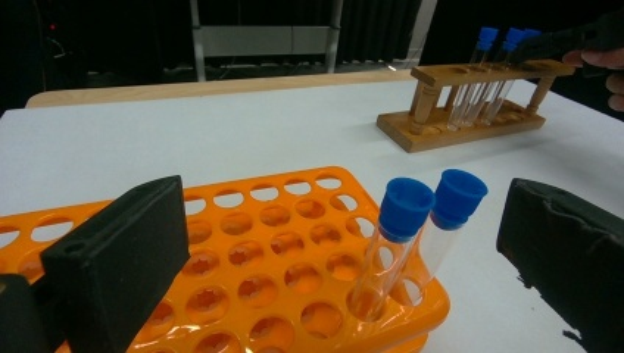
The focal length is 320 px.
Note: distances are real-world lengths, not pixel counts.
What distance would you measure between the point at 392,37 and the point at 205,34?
1.58 m

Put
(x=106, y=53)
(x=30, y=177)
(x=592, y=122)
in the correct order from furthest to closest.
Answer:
1. (x=106, y=53)
2. (x=592, y=122)
3. (x=30, y=177)

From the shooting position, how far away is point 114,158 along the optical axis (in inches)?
11.56

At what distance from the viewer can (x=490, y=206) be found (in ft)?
0.97

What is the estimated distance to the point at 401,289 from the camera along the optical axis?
0.15 m

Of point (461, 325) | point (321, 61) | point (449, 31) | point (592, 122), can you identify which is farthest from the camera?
point (321, 61)

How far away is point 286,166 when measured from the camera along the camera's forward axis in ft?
1.02

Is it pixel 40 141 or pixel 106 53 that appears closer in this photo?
pixel 40 141

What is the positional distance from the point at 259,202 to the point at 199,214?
35mm

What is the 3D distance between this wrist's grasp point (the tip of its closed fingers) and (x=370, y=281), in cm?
4.3

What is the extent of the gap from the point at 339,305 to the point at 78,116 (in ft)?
1.16

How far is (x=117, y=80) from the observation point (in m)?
1.80

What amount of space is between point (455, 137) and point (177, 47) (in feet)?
6.80

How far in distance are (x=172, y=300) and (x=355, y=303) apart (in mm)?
80

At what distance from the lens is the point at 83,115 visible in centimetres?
34.6

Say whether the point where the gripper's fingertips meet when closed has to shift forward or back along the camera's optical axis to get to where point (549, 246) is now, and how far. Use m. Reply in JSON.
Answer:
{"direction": "back", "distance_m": 0.044}

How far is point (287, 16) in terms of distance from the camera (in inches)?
81.09

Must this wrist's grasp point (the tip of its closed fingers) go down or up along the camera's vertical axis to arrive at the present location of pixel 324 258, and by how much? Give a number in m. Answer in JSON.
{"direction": "down", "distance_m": 0.034}

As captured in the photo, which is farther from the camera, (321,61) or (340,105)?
(321,61)

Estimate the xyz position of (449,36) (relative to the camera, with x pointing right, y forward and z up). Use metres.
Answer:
(0.611, 1.411, 0.628)

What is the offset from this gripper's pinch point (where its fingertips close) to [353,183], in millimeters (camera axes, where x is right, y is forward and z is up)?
(19, 106, 4)

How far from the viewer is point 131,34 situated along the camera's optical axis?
1487mm

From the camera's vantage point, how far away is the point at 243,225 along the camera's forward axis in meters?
0.18

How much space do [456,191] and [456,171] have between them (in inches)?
0.51

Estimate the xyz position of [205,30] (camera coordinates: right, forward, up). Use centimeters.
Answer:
(-53.1, 158.4, 73.4)

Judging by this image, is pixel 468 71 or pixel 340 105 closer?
pixel 468 71

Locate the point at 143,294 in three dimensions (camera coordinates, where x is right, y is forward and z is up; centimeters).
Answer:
(-3.6, 6.8, -2.5)
